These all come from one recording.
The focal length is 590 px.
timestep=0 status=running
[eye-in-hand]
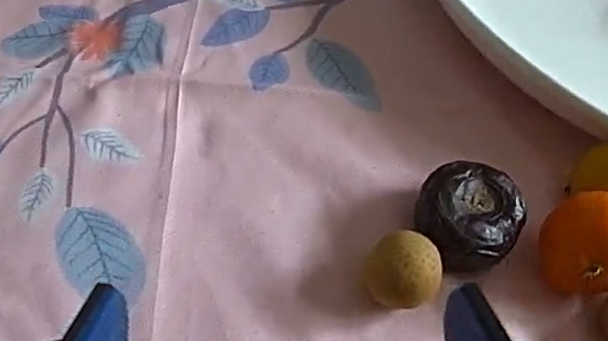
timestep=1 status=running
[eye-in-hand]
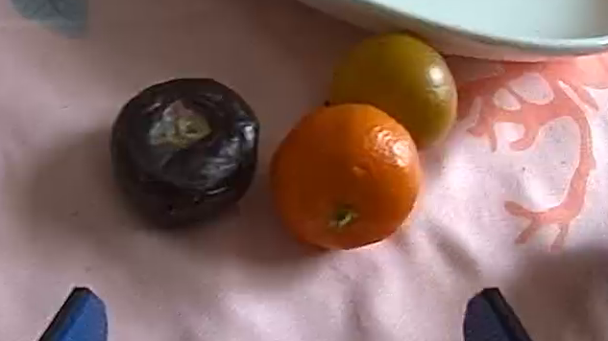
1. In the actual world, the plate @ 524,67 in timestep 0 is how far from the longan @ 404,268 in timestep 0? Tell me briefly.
Looks like 3.9 inches.
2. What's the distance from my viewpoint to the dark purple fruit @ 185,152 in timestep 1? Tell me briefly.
Approximately 5.9 inches.
